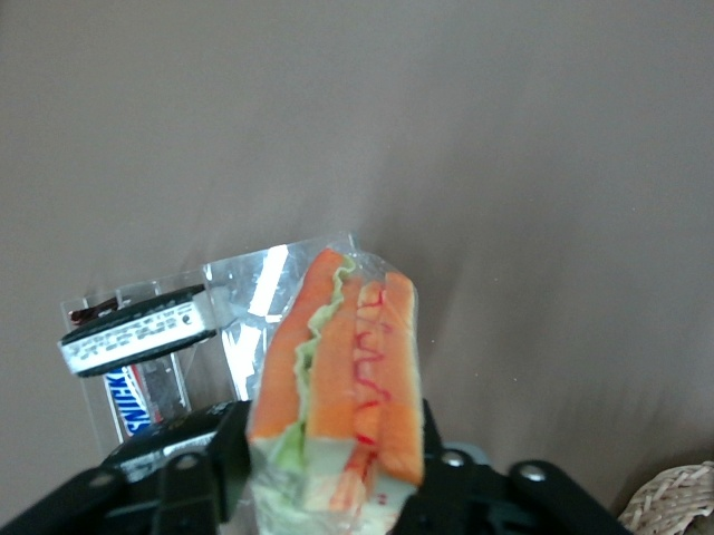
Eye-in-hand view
In this image, the depth of the sandwich seen at (348, 357) is roughly 13.1 cm.
Measured from the camera, point (466, 227) is 35.8 cm away.
Point (325, 275) and point (460, 402) are 24.1 cm apart.
As far as I can tell, point (499, 387) is 36.4 cm from the camera.
The camera is separated from point (257, 138) by 35.7 cm.
Along the optical axis, point (675, 224) is offset behind point (325, 275) by 17.9 cm.
The depth of point (220, 285) is 22.8 cm.
In this image, the depth of point (460, 402) is roughly 36.5 cm.
